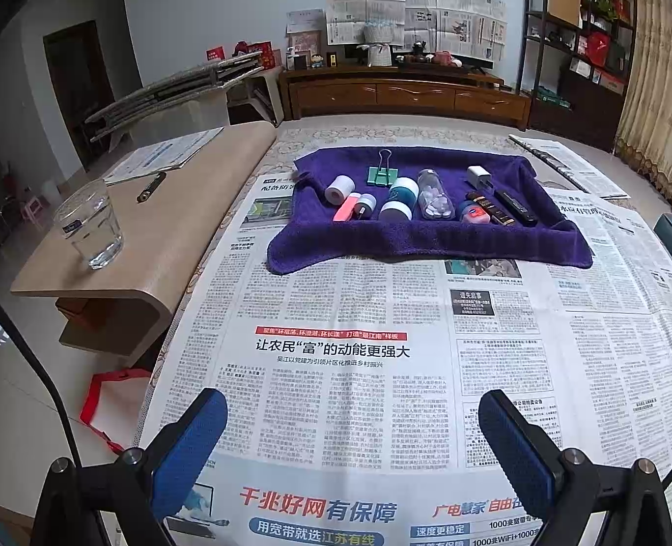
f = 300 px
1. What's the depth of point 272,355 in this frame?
248 millimetres.
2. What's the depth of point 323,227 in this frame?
309 millimetres.
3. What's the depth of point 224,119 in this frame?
1493 millimetres.
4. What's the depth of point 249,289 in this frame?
305 millimetres.
